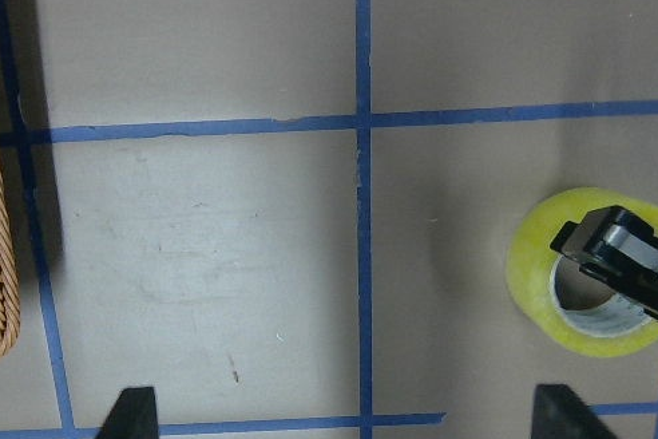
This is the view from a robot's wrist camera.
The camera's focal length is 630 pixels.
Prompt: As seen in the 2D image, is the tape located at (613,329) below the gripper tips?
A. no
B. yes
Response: A. no

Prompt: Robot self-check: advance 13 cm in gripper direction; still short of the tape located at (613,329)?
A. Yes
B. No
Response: A. Yes

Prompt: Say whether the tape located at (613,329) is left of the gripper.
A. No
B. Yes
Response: A. No

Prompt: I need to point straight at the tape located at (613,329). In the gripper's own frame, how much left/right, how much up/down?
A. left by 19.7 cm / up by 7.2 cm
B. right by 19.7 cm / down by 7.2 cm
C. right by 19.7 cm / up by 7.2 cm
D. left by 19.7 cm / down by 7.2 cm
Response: B. right by 19.7 cm / down by 7.2 cm

